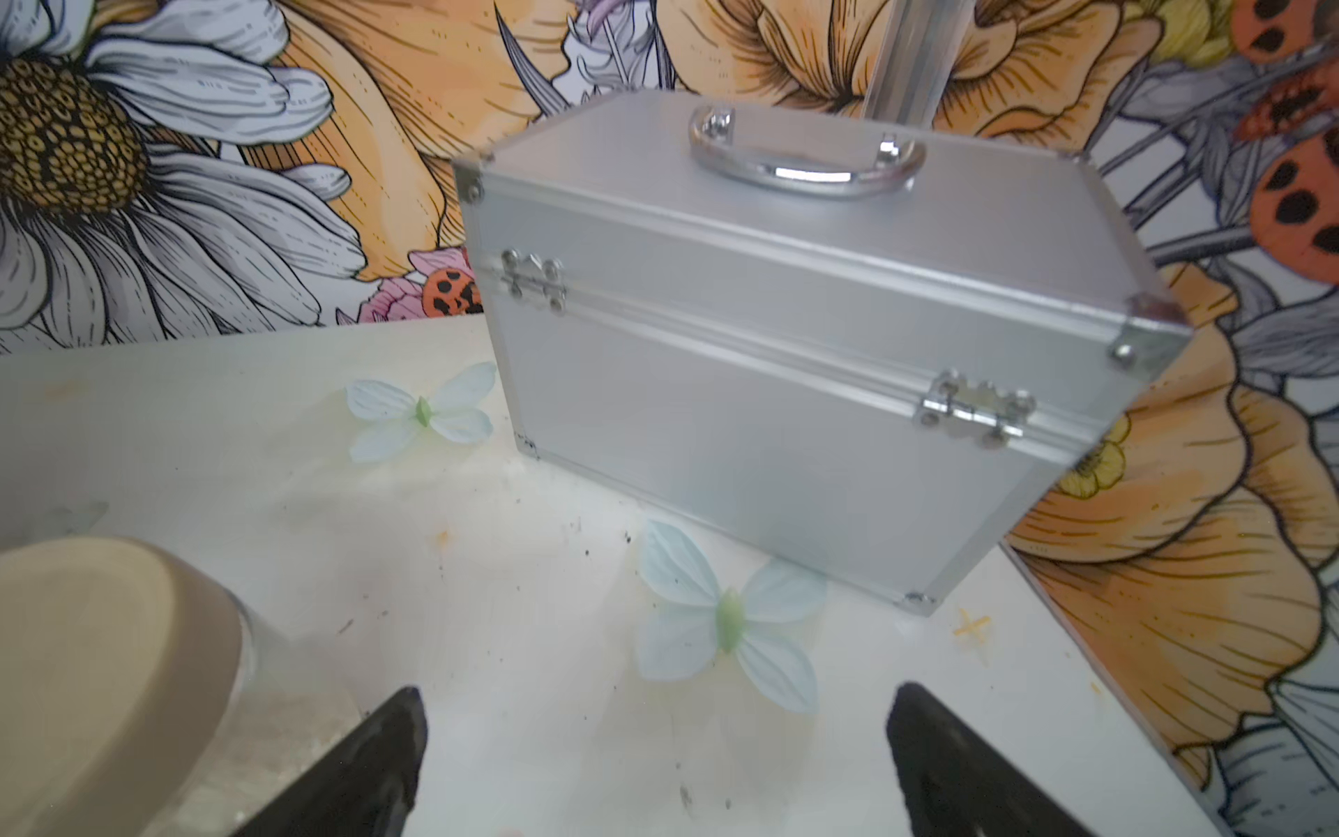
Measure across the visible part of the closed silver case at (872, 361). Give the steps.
Physical size ≈ 24.7 cm
Endpoints: (480, 289), (1127, 409)
Size in the image = √((1127 - 480)² + (409 - 289)²) = 658 px
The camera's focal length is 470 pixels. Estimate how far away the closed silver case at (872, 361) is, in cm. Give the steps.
Depth = focal length × physical size / size in the image = 470 × 24.7 / 658 = 17.6 cm
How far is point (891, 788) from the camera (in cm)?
19.1
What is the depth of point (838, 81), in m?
0.366
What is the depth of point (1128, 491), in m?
0.254
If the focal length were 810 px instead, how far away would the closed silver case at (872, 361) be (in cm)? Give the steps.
Depth = focal length × physical size / size in the image = 810 × 24.7 / 658 = 30.4 cm
